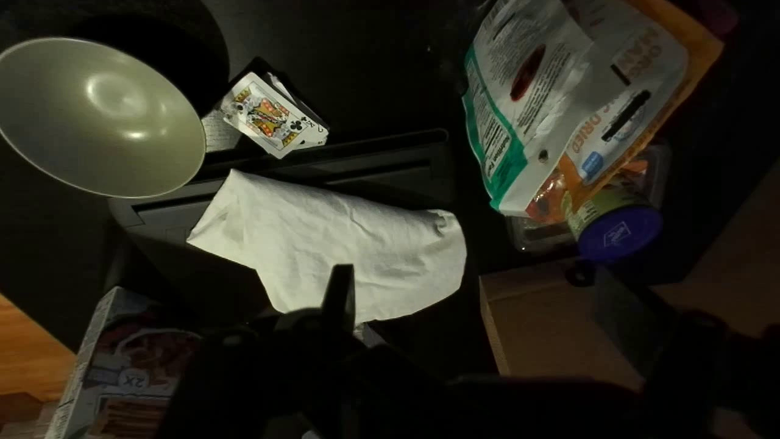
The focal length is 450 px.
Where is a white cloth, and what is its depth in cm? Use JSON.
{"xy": [290, 229], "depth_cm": 50.2}
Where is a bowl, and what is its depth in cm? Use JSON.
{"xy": [101, 124], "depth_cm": 42.5}
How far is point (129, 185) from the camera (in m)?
0.445
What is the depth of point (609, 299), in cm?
15.1
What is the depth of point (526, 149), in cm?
31.6
